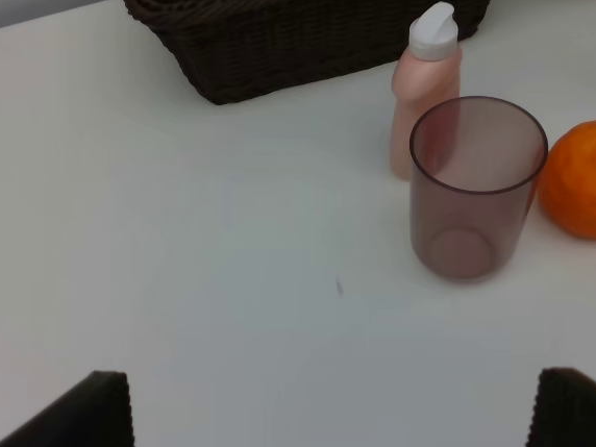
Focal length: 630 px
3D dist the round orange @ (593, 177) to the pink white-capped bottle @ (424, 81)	116mm
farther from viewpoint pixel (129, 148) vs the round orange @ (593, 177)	Pixel (129, 148)
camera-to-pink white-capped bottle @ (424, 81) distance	386mm
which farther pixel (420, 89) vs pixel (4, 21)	Pixel (4, 21)
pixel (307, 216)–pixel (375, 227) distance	47mm
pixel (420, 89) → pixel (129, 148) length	226mm
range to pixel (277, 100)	506mm
